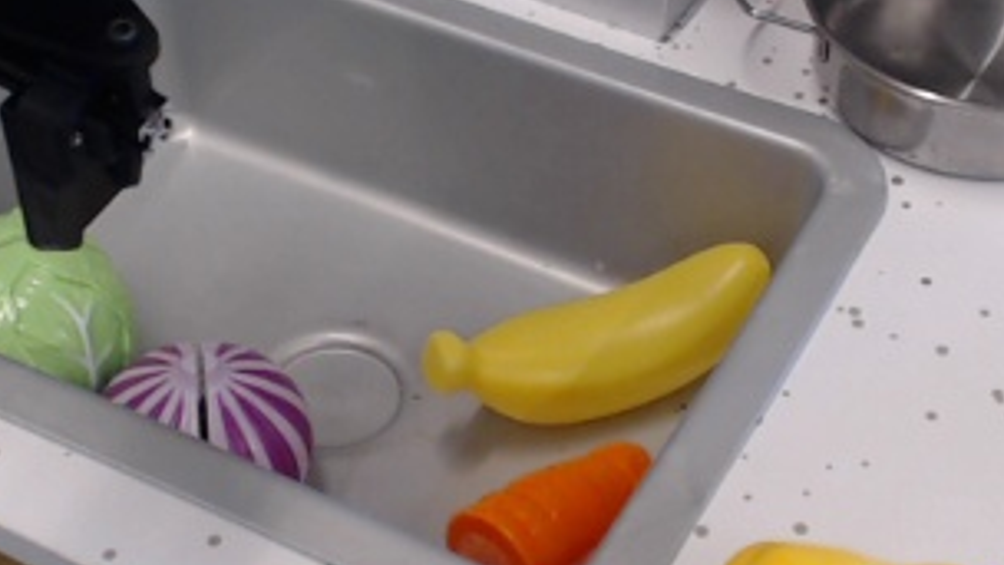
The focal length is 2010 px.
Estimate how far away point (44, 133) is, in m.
0.38
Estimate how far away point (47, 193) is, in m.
0.39
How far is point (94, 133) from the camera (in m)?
0.39
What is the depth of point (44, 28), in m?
0.37
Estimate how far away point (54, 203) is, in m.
0.40
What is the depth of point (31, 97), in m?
0.38
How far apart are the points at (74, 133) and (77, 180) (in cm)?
1.2
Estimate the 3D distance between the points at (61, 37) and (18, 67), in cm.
2.3
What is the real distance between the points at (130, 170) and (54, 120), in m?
0.05
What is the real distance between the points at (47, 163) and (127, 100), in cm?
2.2
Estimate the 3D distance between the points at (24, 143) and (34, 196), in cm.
1.8
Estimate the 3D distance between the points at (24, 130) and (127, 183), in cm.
4.6
